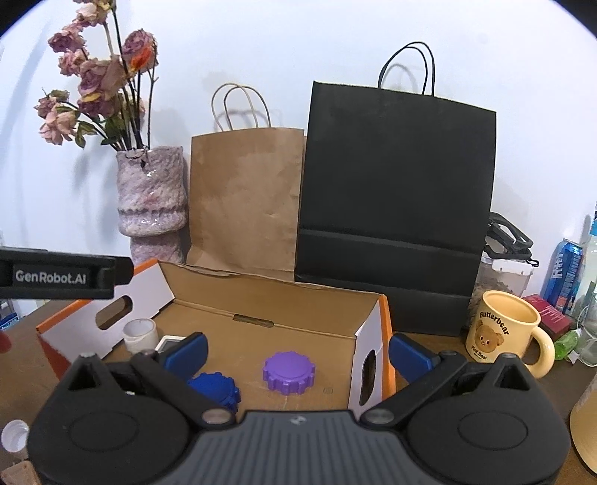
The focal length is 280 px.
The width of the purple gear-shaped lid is 5.2cm.
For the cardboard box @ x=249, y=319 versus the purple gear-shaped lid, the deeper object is the cardboard box.
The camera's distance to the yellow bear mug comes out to 26.1cm.
